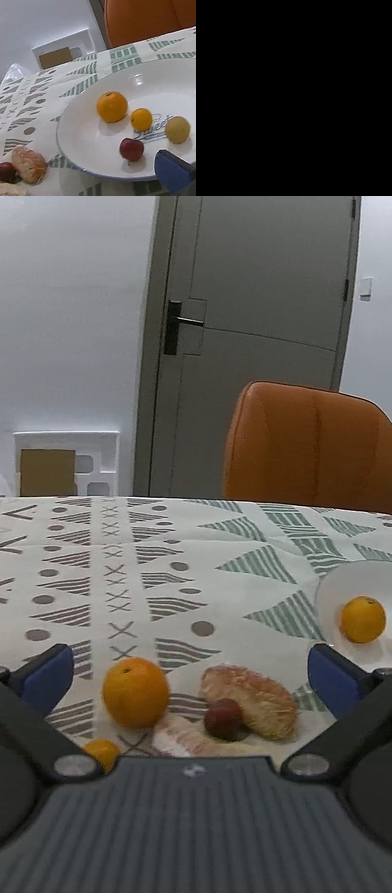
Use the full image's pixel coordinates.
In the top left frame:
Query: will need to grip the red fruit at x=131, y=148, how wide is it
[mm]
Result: 24 millimetres.
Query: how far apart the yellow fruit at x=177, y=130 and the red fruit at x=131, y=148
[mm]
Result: 48 millimetres.
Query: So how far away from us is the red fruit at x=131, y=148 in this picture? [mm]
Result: 222 millimetres.
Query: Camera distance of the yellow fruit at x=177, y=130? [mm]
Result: 219 millimetres.
